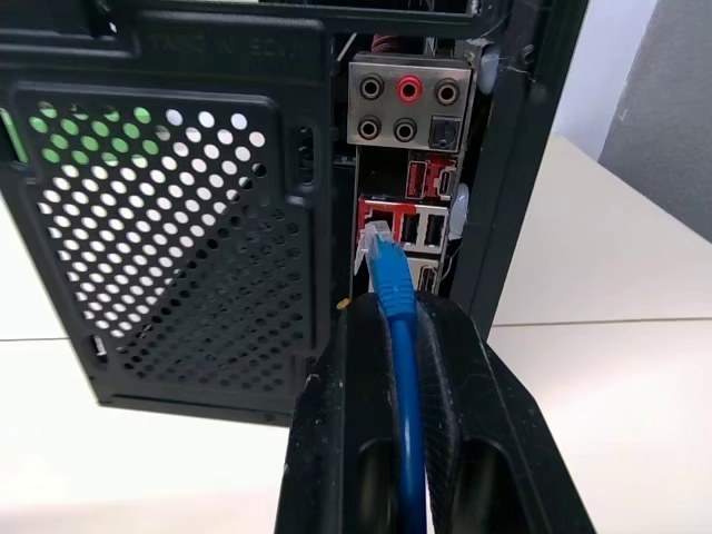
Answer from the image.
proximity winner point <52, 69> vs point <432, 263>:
point <52, 69>
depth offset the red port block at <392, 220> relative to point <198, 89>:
2.8 centimeters
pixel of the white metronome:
no white metronome in this image
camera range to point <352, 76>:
13.5 centimeters
